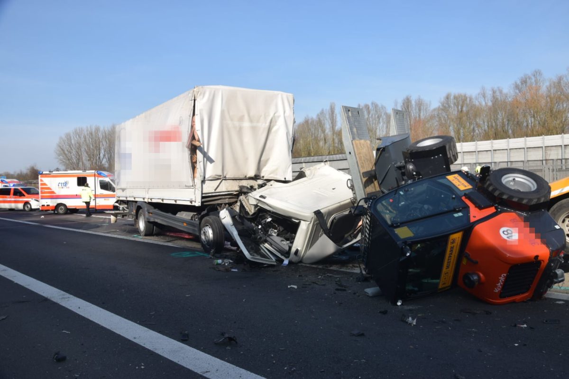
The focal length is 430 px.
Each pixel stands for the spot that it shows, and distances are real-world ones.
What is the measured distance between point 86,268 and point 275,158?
4742 mm

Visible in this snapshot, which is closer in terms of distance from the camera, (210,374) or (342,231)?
(210,374)

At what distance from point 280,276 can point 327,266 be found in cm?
103

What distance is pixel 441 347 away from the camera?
3.91 meters

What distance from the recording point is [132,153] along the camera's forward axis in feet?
43.4

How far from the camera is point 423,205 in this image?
5.03 metres

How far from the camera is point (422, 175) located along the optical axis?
22.9 feet

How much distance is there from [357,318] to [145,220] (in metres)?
9.05

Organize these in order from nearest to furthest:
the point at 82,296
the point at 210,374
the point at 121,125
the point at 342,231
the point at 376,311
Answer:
the point at 210,374, the point at 376,311, the point at 82,296, the point at 342,231, the point at 121,125

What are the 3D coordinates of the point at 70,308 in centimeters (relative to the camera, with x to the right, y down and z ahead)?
(-272, 152, 542)

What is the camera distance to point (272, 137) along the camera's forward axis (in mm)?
10281

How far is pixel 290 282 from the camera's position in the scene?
6543mm

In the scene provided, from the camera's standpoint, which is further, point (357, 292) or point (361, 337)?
point (357, 292)

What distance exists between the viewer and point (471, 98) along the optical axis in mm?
35250

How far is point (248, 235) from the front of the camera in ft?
26.3

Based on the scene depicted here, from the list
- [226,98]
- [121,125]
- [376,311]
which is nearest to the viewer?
[376,311]

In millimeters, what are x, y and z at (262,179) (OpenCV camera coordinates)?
(-516, -244, 10188)

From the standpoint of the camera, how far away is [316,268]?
293 inches

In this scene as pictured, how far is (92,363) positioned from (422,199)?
3.89 m

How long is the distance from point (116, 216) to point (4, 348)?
37.6 ft

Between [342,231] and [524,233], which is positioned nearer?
[524,233]

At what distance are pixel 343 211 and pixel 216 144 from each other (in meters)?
3.37

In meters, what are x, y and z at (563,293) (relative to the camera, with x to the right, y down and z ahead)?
(3.50, 1.31, 5.36)
